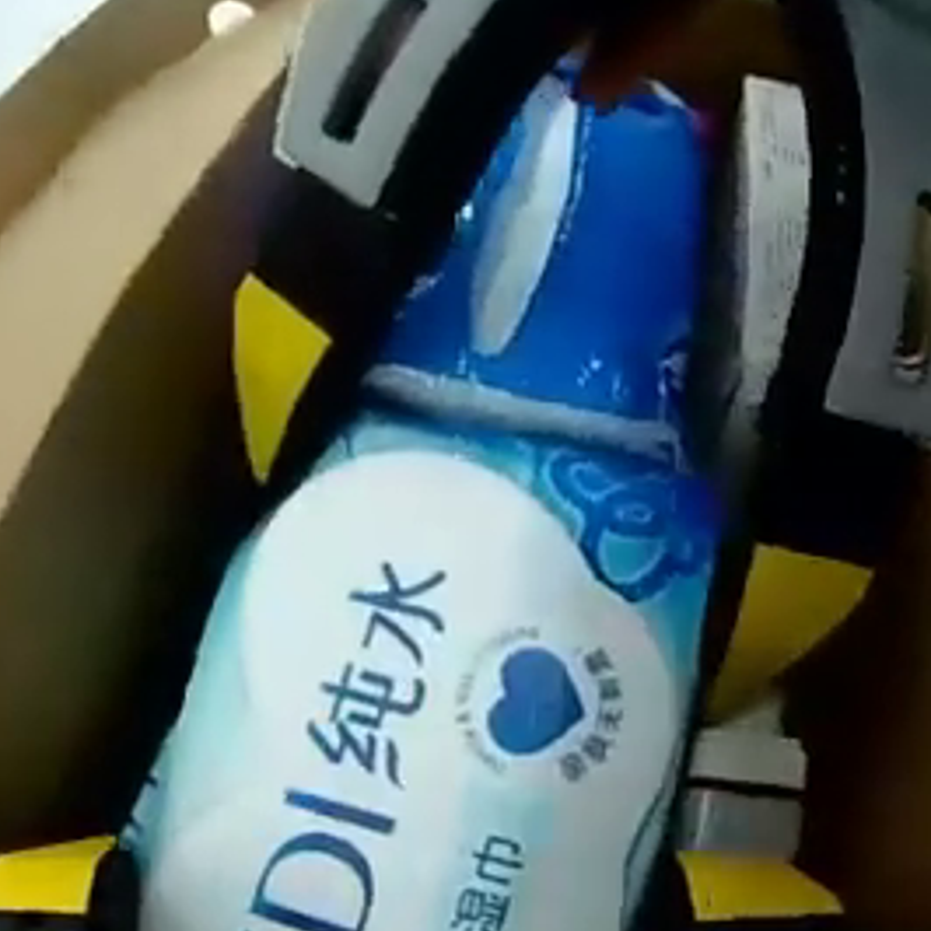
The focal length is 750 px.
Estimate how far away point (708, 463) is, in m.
0.135
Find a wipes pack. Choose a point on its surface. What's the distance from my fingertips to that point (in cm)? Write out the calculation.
Where the fingertips would meet: at (360, 831), depth ≈ 12.4 cm
Wipes pack: at (400, 817), depth ≈ 10.3 cm
Ahead = object depth - fingertip depth = 10.3 - 12.4 = -2.1 cm
Right of the fingertips ≈ 0.6 cm
Down from the fingertips ≈ -1.1 cm
Total distance = √(ahead² + right² + down²) = √((-2.1)² + 0.6² + (-1.1)²) = 2.4 cm
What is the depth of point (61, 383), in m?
0.111
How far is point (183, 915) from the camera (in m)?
0.105
